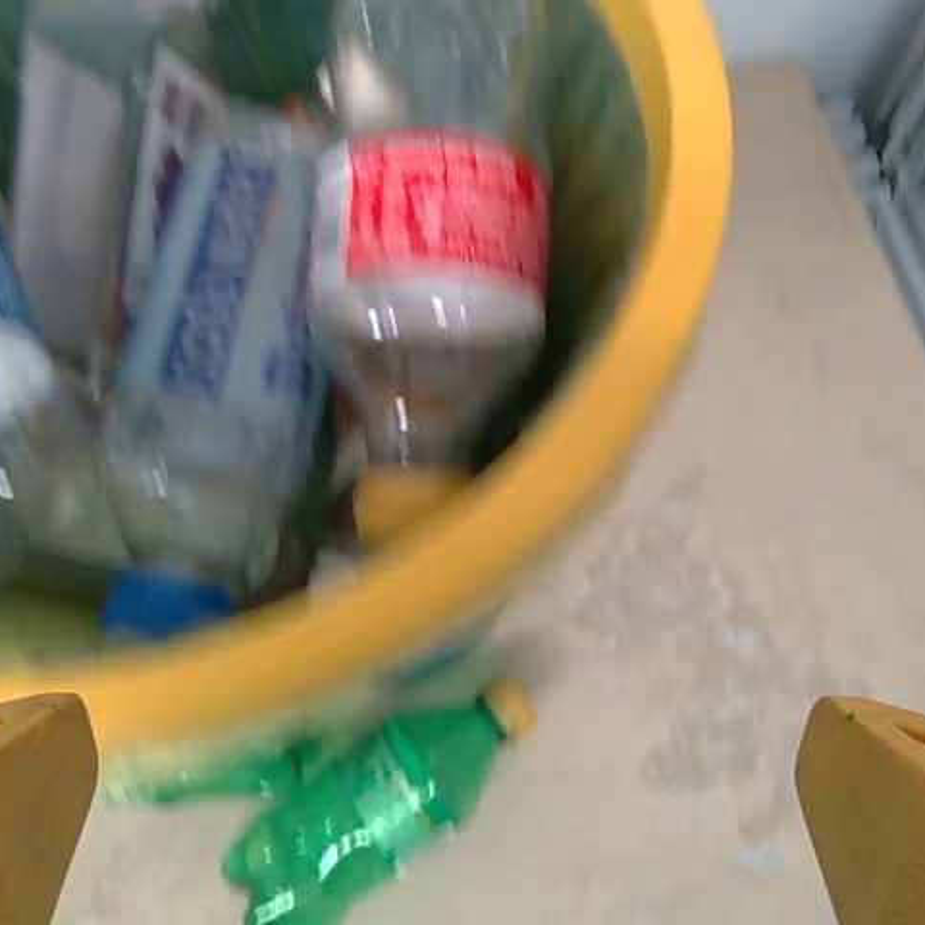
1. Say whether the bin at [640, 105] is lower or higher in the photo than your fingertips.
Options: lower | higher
higher
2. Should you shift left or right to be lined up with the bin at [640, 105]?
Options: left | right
right
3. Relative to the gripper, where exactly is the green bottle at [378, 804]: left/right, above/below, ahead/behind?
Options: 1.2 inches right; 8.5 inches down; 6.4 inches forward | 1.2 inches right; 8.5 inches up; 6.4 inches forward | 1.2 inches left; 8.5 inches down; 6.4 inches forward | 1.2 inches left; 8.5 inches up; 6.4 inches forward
1.2 inches left; 8.5 inches down; 6.4 inches forward
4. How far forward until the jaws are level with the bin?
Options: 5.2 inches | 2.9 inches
5.2 inches
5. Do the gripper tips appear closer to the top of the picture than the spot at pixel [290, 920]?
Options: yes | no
yes
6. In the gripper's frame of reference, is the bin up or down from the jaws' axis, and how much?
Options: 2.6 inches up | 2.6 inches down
2.6 inches up
